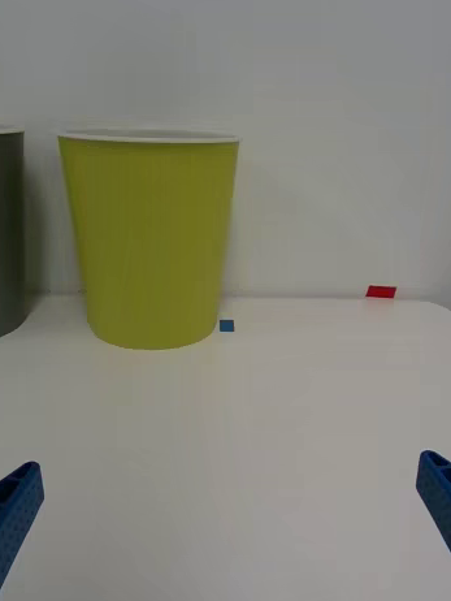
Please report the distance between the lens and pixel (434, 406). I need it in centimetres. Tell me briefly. The depth of pixel (434, 406) is 49.3 cm.
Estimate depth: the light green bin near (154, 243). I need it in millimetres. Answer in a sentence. The depth of the light green bin near (154, 243) is 530 mm.
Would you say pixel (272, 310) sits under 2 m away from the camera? Yes.
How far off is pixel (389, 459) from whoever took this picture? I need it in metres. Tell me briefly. The range from the camera to pixel (389, 459) is 0.414 m.
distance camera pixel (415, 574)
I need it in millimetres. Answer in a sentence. Relative to the camera, pixel (415, 574) sits at a depth of 307 mm.
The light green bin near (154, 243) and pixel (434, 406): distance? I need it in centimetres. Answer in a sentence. In the real scene, the light green bin near (154, 243) and pixel (434, 406) are separated by 32.5 cm, point to point.
